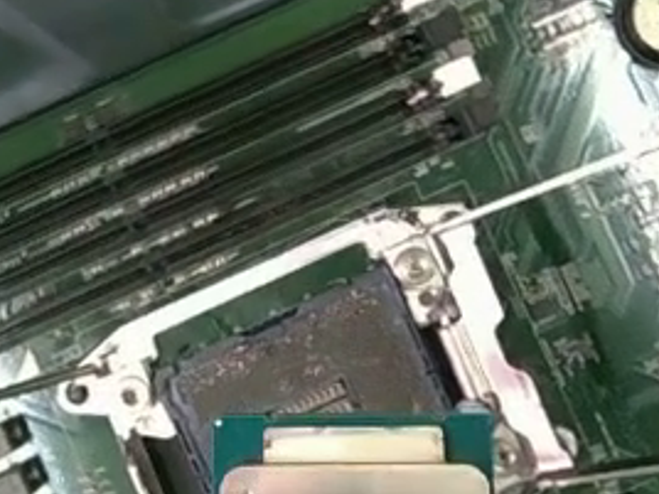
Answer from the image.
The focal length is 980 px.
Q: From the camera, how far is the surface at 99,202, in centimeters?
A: 22.2 cm
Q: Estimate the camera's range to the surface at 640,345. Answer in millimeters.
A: 227 mm
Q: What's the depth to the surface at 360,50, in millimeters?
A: 223 mm
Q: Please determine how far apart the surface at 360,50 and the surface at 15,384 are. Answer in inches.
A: 4.1 in
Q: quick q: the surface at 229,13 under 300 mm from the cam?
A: yes
